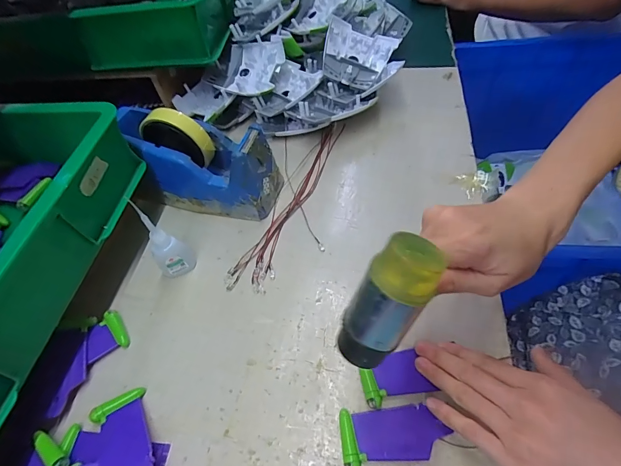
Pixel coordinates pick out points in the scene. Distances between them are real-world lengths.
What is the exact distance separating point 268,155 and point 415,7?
0.506 metres

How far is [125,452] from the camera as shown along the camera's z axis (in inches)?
11.03

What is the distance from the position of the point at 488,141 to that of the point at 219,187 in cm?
69.8

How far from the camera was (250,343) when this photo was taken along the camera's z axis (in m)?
0.337

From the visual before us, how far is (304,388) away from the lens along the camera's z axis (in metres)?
0.311

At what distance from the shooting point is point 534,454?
0.728 ft

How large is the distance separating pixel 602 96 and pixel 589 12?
0.439m

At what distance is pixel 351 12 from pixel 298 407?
534 millimetres

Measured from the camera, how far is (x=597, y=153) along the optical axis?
11.02 inches

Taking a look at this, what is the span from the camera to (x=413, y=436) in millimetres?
278

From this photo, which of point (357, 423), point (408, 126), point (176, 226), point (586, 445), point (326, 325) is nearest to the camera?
point (586, 445)

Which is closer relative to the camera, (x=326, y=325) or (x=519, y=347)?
(x=326, y=325)

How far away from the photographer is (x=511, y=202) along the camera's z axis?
261 millimetres

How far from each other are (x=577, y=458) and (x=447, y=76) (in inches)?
20.08

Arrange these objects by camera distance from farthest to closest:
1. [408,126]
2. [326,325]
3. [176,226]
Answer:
[408,126], [176,226], [326,325]

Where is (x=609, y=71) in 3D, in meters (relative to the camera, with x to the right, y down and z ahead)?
(0.580, -0.314, 0.687)

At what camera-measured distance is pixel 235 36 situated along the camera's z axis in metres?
0.509

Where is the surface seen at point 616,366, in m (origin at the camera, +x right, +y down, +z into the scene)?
(0.291, 0.127, 0.337)

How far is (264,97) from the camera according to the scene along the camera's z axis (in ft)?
1.632

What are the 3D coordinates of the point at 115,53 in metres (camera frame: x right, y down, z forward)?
(-0.253, -0.234, 0.461)

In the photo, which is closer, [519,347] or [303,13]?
[519,347]

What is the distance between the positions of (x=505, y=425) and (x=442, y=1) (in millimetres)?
726

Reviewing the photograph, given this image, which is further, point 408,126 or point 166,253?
point 408,126
